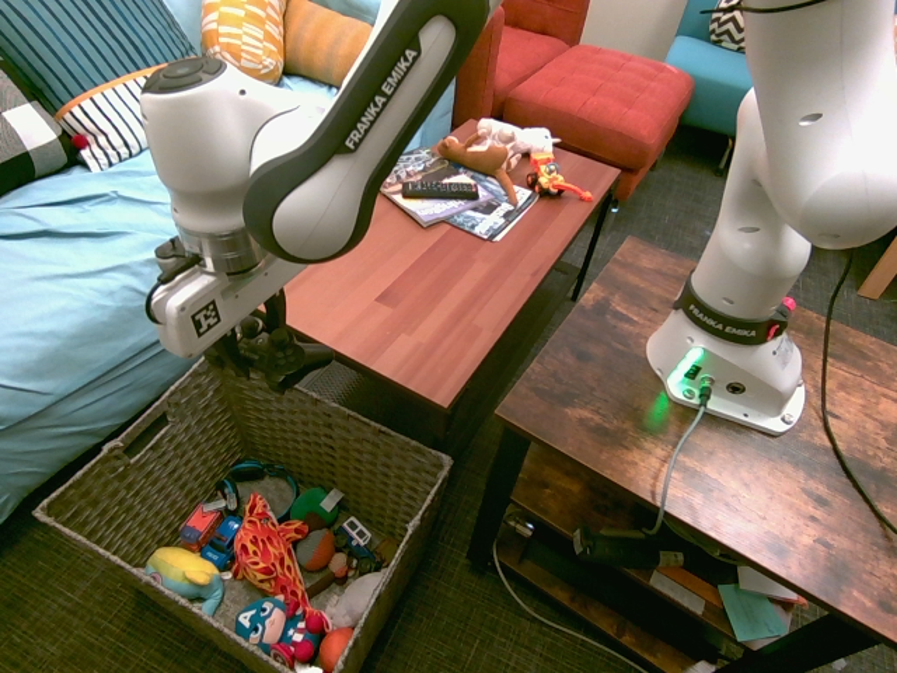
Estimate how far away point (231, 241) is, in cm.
52.3
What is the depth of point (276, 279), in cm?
63.3
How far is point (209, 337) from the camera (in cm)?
57.2
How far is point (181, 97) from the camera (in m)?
0.43
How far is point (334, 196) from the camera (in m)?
0.43
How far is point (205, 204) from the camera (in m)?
0.49
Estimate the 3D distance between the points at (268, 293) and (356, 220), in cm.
22.8
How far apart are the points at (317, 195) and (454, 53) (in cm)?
14.5
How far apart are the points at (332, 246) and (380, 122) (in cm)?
10.5
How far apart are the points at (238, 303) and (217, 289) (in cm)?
3.8
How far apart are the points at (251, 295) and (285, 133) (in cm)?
21.0
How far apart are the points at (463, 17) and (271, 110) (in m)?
0.19
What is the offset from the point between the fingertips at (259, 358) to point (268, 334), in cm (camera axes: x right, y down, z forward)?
0.9, -3.0, 0.5
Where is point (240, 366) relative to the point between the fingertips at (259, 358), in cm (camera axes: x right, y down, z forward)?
-0.8, 0.8, -4.5
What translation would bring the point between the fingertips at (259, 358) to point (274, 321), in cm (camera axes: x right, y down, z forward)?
2.4, -4.5, -2.1
